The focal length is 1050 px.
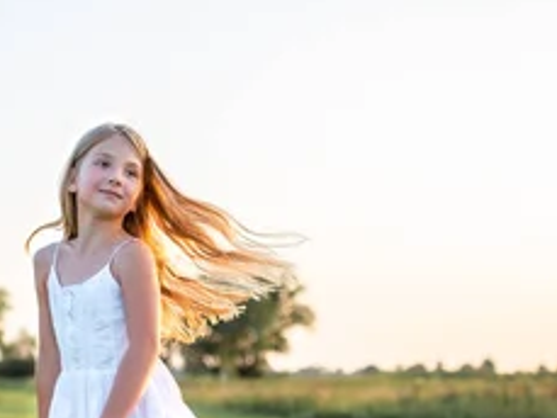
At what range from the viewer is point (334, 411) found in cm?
2781

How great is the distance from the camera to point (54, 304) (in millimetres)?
4033

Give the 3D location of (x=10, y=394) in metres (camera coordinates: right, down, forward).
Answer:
(-9.74, 6.76, 37.03)

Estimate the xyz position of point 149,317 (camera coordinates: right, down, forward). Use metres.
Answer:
(-0.47, 0.39, 3.75)

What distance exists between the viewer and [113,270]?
3.85 metres

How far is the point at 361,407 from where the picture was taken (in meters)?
27.7

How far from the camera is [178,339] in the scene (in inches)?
186

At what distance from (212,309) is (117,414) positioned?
112 centimetres

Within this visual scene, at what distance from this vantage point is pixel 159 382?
3888 mm

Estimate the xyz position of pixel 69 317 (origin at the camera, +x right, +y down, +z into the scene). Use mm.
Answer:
(-797, 412, 3916)

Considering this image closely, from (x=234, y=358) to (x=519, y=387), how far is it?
42.0 metres

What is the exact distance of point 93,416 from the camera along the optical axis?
12.3 ft

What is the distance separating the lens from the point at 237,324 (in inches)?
2531

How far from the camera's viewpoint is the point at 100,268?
3.90m

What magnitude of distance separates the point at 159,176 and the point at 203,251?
0.47m
